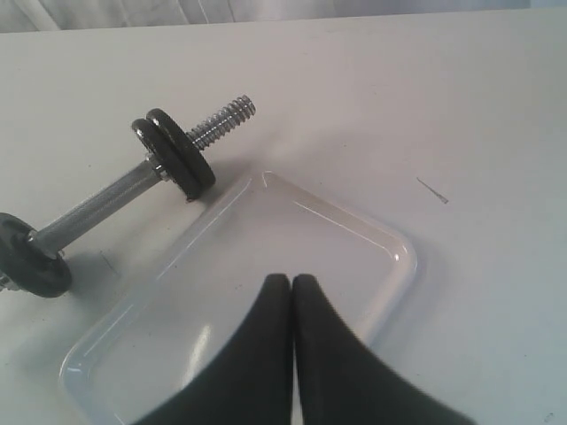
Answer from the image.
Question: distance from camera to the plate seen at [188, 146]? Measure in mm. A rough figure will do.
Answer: approx. 382 millimetres

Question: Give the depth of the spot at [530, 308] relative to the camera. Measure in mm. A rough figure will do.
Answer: approx. 318 millimetres

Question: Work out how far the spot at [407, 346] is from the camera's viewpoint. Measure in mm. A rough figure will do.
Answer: approx. 318 millimetres

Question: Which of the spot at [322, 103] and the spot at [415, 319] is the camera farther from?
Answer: the spot at [322, 103]

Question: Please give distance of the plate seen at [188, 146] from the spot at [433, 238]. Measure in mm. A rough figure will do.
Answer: approx. 224 millimetres

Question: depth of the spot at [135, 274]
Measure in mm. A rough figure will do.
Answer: approx. 398 millimetres

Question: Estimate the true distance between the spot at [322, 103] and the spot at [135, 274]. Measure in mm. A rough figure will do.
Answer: approx. 272 millimetres

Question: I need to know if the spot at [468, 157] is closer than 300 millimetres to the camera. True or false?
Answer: false

